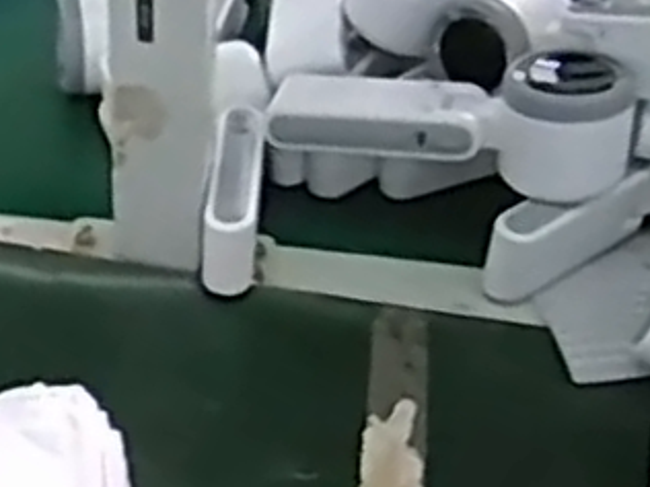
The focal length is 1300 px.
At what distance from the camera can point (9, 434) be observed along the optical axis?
1.560 feet

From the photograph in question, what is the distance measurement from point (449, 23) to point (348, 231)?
11.3 cm

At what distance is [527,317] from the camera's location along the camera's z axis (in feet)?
2.027

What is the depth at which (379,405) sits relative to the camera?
56.3 cm

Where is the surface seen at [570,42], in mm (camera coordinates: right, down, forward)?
(113, -93, 633)

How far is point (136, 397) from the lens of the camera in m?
0.550

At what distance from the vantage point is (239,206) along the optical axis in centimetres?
58.3

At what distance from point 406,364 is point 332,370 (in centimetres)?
3.4

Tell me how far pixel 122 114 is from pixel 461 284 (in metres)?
0.182

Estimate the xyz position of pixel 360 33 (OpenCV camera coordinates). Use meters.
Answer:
(0.018, -0.108, 0.698)

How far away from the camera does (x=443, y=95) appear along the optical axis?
2.056ft

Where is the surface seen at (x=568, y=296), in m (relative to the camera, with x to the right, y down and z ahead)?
(0.114, 0.026, 0.628)

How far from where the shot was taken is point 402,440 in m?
0.551

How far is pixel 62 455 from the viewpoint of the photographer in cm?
47.4

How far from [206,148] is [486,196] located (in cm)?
15.6

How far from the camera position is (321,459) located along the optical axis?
53.8cm
